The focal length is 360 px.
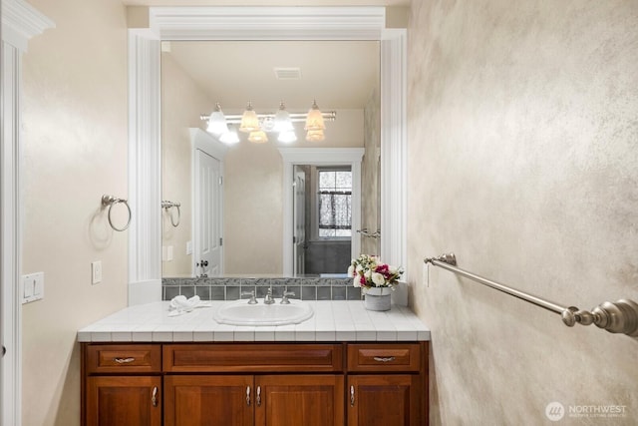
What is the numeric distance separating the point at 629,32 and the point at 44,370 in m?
2.12

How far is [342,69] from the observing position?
2320mm

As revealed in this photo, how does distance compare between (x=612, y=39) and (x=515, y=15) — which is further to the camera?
(x=515, y=15)

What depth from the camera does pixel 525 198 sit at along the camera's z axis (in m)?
0.94

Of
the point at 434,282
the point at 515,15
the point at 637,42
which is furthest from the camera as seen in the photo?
the point at 434,282

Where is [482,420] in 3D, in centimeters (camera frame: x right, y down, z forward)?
(54, 68, 119)

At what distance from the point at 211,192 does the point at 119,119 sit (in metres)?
0.67

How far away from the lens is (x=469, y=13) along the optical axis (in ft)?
4.20

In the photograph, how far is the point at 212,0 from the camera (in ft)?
6.79

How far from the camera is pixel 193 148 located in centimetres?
236

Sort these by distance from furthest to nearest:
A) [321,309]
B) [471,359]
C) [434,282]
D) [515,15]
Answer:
[321,309]
[434,282]
[471,359]
[515,15]

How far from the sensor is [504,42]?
3.43ft

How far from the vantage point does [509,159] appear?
40.1 inches

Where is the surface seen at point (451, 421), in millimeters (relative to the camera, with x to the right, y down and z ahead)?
(532, 840, 1463)

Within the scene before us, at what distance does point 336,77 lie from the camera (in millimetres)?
2340

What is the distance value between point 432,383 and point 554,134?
4.27 ft

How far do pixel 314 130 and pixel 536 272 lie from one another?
5.63 feet

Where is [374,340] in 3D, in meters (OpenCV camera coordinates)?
(0.26, 0.61, 1.73)

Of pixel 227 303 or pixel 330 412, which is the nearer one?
pixel 330 412

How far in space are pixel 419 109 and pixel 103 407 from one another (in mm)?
2124

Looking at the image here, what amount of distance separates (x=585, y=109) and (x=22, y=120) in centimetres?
177

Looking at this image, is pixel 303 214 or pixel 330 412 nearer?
pixel 330 412

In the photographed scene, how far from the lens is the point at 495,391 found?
110 cm
